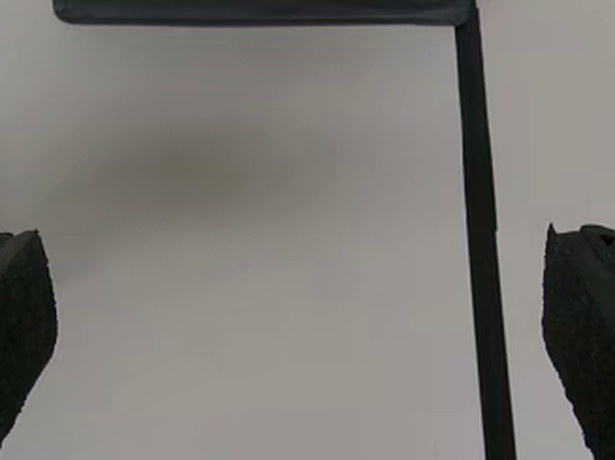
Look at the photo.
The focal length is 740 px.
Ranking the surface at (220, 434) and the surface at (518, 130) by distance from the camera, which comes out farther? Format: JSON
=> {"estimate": "surface at (518, 130)"}
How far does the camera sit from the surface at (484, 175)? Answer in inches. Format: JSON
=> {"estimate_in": 18.9}
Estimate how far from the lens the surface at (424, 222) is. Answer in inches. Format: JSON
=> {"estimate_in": 18.4}
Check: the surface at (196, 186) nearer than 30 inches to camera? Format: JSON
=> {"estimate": true}
